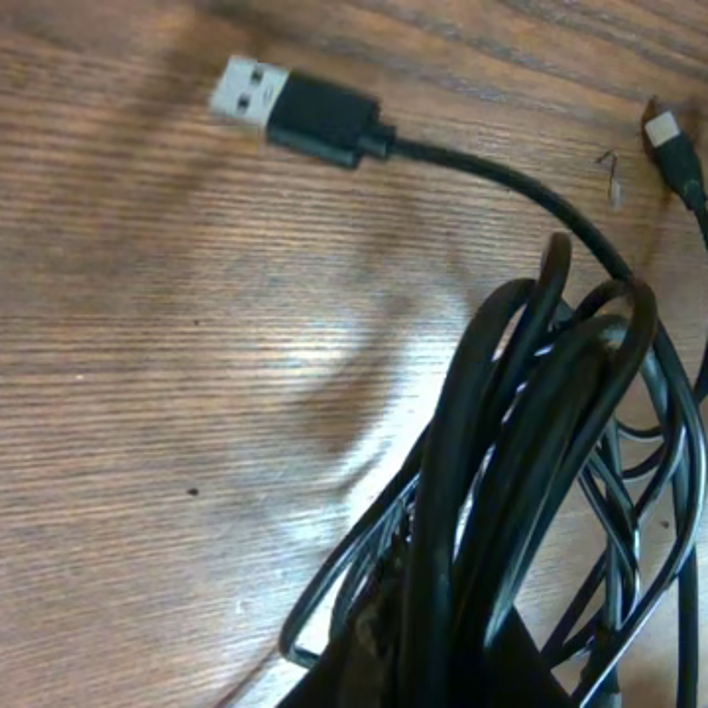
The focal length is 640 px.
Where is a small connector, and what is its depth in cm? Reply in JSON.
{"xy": [317, 117], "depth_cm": 13.1}
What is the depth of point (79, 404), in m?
0.14
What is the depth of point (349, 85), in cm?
13.9
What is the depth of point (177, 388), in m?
0.15
